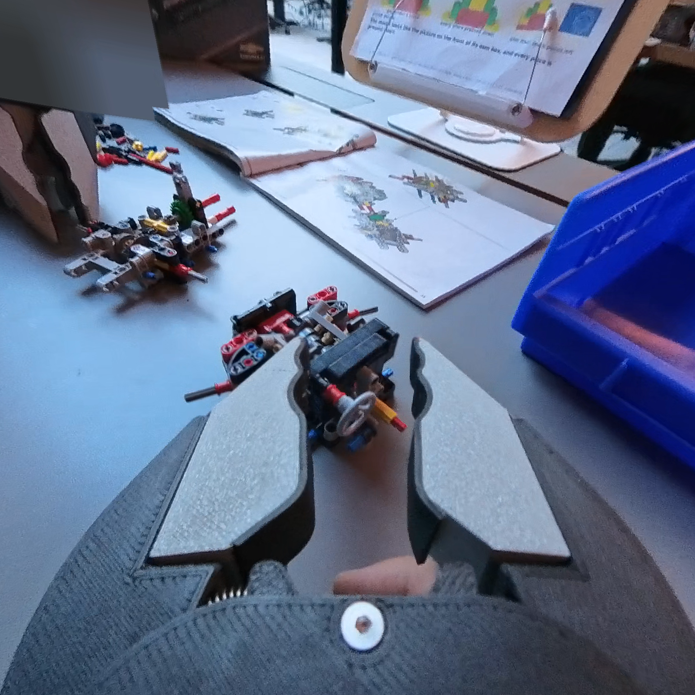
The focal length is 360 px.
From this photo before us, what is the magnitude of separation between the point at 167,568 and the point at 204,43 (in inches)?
36.46

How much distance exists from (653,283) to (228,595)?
1.313 ft

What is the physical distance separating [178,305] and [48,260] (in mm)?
116

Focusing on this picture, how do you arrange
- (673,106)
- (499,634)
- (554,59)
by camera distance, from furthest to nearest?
(673,106) > (554,59) > (499,634)

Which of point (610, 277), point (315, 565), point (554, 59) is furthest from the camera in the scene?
point (554, 59)

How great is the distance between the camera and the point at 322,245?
332 mm

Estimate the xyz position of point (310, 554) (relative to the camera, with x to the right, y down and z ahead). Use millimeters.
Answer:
(-16, 92, 154)

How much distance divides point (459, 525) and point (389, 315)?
21.4cm

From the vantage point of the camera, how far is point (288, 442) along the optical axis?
0.084 m

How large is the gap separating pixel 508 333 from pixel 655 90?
1.632 m

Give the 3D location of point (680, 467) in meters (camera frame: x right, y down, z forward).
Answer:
(0.188, 0.068, 0.193)

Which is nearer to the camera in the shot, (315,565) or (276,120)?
(315,565)

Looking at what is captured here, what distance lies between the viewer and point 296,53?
166.00 inches

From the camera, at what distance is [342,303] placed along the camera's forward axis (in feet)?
0.717

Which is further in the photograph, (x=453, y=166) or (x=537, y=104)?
(x=453, y=166)

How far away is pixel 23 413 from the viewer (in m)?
0.197

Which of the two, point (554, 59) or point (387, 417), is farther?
point (554, 59)

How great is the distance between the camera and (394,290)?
29.3cm

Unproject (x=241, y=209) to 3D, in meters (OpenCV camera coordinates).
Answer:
(-0.100, -0.129, 0.366)

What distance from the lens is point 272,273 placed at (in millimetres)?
298

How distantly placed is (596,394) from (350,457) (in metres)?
0.157

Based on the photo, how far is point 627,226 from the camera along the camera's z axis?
0.840 feet

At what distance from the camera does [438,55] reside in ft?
1.464
